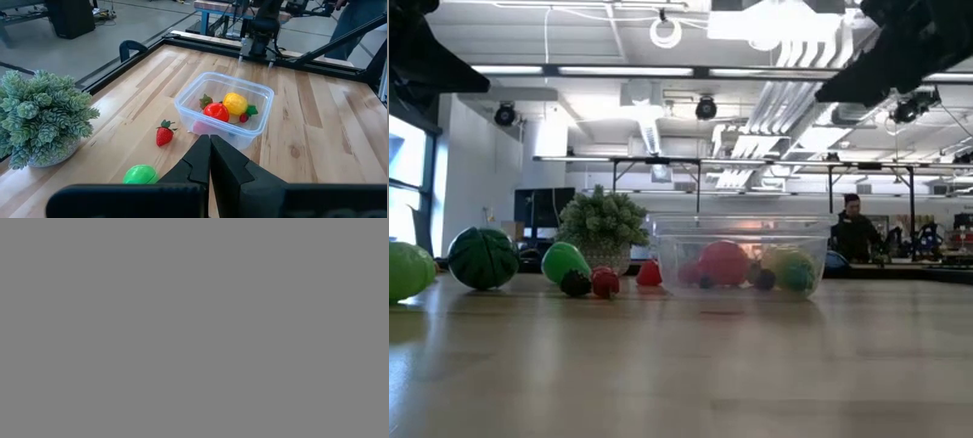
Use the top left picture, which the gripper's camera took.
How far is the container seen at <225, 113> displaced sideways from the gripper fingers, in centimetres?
4.9 cm to the right to line up with the container seen at <225, 113>.
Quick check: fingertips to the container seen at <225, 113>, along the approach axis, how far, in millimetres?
About 270 mm along the axis.
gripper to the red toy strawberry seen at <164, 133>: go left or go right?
The red toy strawberry seen at <164, 133>? left.
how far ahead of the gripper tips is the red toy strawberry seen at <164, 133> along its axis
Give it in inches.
Around 9.0 in to go.
